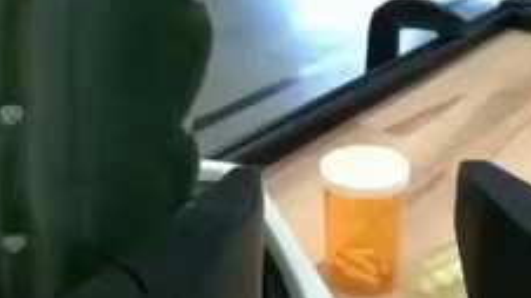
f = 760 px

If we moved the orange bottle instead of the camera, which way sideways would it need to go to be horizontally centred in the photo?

left

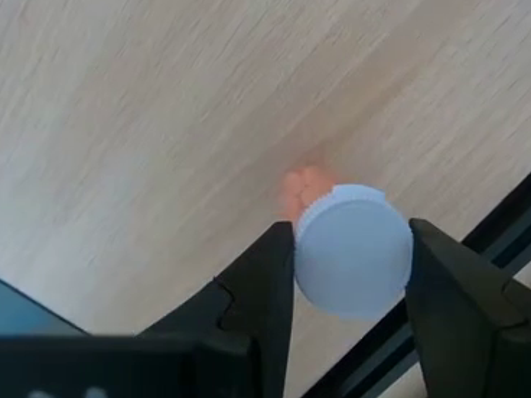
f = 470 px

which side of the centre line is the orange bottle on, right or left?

right

